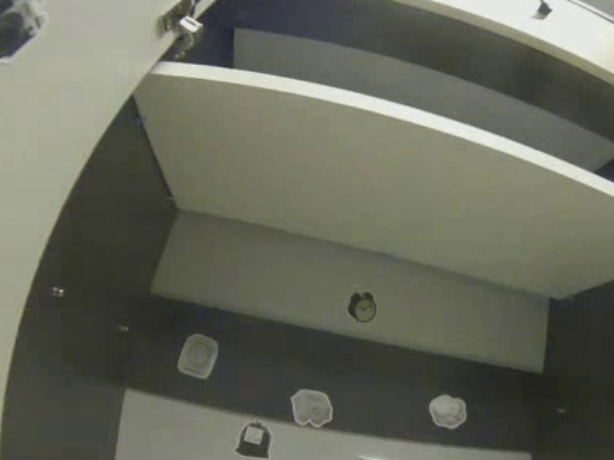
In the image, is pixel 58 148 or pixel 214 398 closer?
pixel 58 148

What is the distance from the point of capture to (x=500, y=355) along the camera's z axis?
493 mm

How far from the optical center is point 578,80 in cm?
36.4

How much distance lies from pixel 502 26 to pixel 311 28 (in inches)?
6.89

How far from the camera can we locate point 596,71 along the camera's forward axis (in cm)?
34.5

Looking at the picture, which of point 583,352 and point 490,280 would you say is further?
point 490,280

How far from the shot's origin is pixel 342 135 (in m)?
0.33

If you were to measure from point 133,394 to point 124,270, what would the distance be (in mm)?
159

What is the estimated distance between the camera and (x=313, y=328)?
48.0 centimetres

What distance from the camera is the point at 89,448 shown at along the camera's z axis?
331 mm

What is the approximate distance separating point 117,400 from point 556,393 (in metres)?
0.50

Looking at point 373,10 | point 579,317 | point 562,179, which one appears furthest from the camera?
point 579,317

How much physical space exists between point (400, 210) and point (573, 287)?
0.821 feet

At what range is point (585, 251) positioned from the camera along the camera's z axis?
0.38 m

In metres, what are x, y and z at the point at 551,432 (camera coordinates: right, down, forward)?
(0.284, 0.267, 0.422)

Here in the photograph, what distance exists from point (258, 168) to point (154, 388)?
0.907 feet

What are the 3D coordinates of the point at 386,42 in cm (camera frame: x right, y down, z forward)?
(6.3, -21.0, 40.2)

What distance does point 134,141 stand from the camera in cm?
34.2

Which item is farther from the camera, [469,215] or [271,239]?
[271,239]

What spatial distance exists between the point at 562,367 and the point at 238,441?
1.289ft

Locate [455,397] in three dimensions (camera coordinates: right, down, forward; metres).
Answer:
(0.169, 0.219, 0.466)

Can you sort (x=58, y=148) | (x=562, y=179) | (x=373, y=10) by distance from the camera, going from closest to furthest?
(x=58, y=148)
(x=562, y=179)
(x=373, y=10)

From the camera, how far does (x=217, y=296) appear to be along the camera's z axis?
1.586 feet
